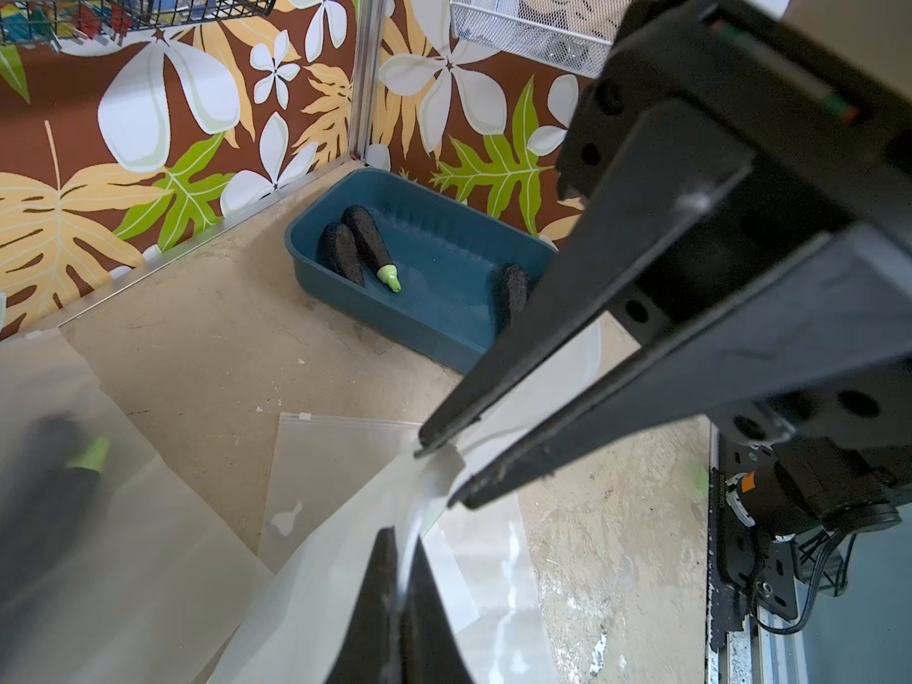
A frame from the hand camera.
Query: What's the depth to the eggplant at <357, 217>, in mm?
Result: 569 millimeters
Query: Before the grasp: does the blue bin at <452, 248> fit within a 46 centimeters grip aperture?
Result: Yes
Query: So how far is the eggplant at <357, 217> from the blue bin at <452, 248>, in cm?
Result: 15.9 centimeters
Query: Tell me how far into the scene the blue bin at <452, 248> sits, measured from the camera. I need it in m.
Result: 0.619 meters
